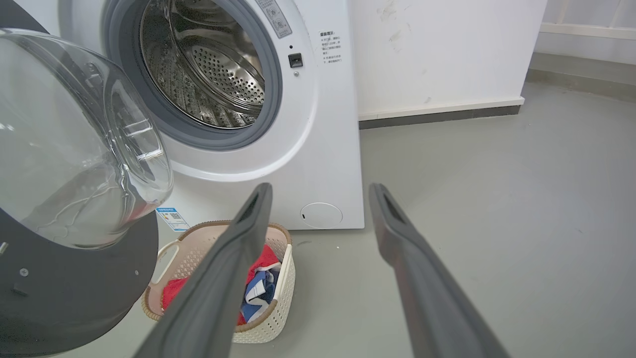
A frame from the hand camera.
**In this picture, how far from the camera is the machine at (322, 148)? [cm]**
About 51 cm from the camera.

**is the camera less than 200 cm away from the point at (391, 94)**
Yes.

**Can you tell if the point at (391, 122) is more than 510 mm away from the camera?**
Yes.

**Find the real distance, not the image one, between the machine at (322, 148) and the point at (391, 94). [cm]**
Somewhere around 64 cm.

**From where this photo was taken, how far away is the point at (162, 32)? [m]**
I'd estimate 0.69 m.

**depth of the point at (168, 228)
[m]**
Estimated at 0.85 m.

